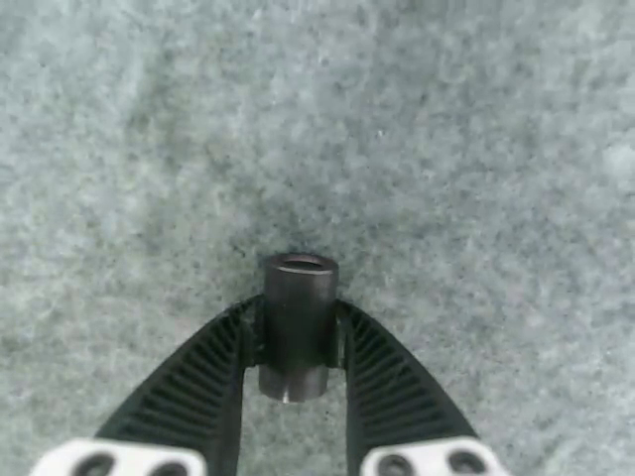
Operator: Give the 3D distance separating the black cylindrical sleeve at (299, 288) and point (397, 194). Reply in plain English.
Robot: The black cylindrical sleeve at (299, 288) and point (397, 194) are 35 mm apart.
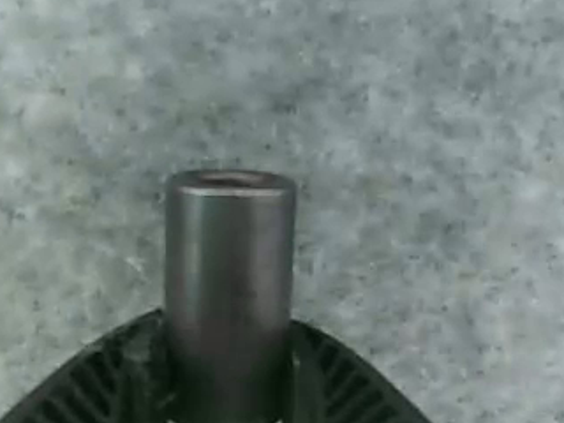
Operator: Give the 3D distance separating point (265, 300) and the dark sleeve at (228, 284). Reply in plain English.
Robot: Point (265, 300) and the dark sleeve at (228, 284) are 6 mm apart.
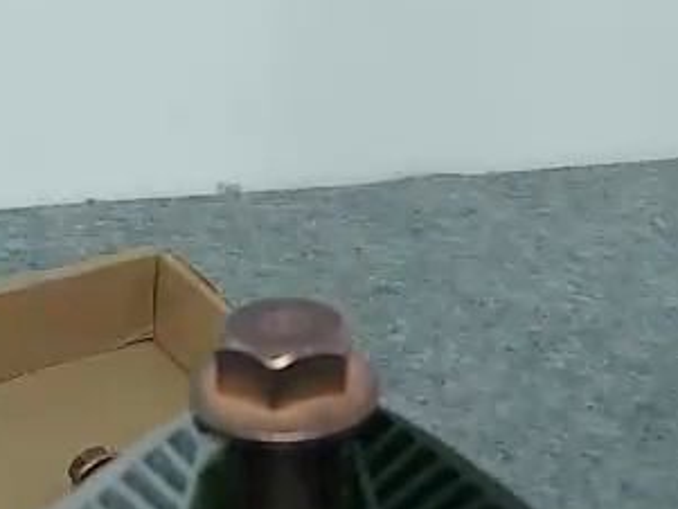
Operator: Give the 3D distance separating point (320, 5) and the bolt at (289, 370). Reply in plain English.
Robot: Point (320, 5) and the bolt at (289, 370) are 477 mm apart.
